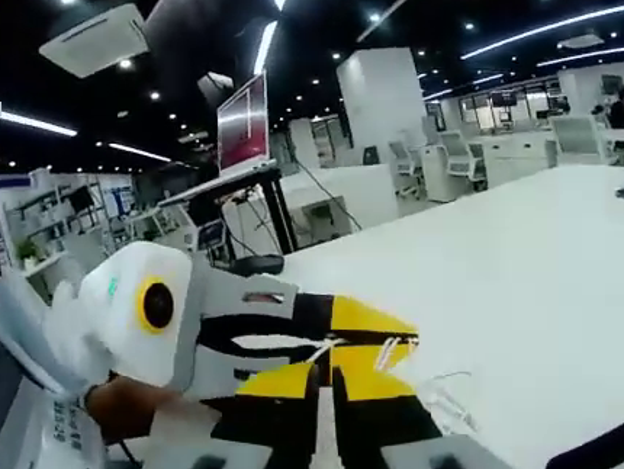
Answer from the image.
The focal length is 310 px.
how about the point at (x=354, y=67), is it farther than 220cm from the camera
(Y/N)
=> Y
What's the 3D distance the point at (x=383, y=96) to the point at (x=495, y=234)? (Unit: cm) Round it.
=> The distance is about 508cm.
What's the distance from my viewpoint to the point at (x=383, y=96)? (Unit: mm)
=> About 4823mm from the camera.
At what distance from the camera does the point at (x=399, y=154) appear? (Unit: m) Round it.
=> Its depth is about 4.72m.
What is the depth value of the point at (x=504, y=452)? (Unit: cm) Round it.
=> Somewhere near 12cm.
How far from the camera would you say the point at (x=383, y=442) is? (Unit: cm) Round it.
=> Roughly 7cm from the viewpoint.
